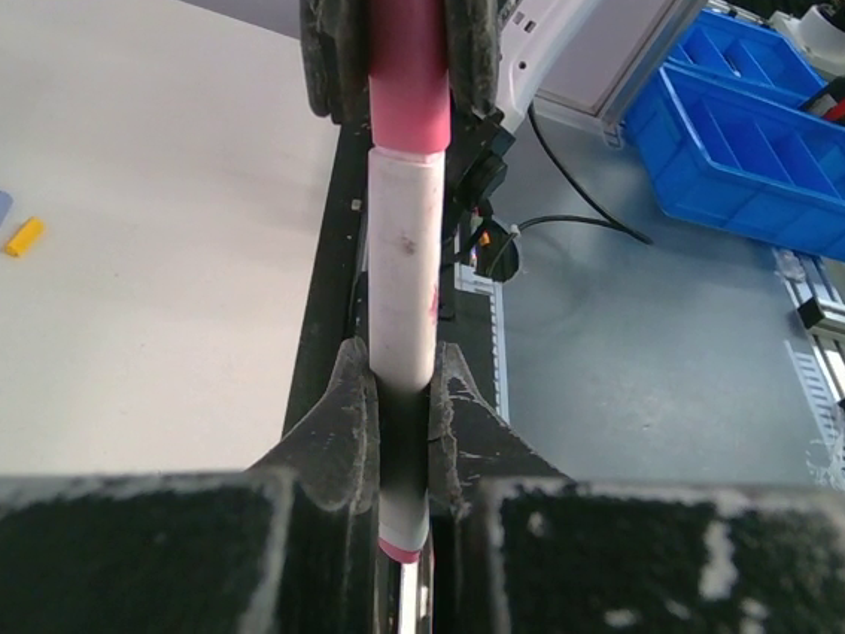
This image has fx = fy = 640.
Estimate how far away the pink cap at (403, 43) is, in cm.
8.6
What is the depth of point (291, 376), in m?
0.46
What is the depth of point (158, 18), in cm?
65.9
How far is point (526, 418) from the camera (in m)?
0.51
